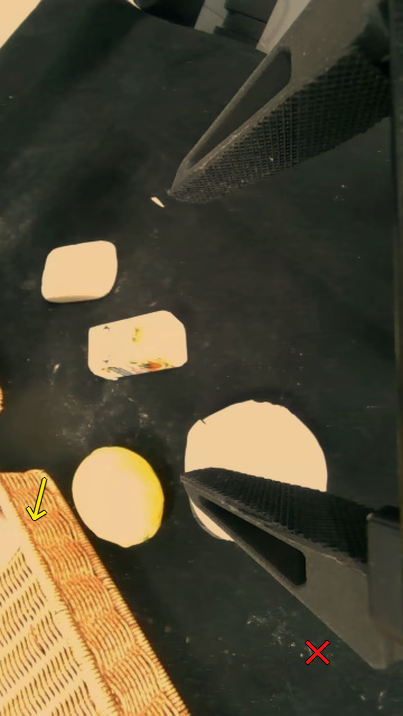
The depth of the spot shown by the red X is 241 mm.
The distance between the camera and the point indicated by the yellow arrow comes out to 295 mm.
